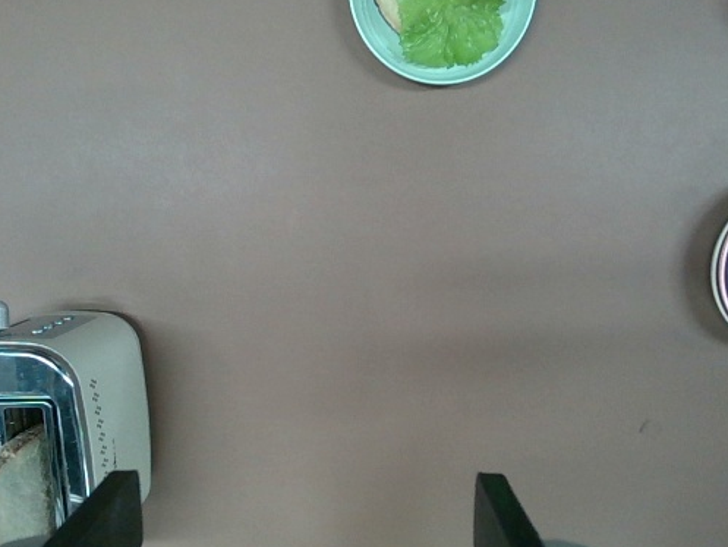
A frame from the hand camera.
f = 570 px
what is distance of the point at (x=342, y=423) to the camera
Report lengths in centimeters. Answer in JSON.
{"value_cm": 68.6}
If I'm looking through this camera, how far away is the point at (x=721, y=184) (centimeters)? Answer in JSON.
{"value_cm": 67.0}
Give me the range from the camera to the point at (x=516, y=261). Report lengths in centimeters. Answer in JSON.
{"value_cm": 67.0}
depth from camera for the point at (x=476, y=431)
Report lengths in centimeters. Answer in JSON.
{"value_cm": 69.6}
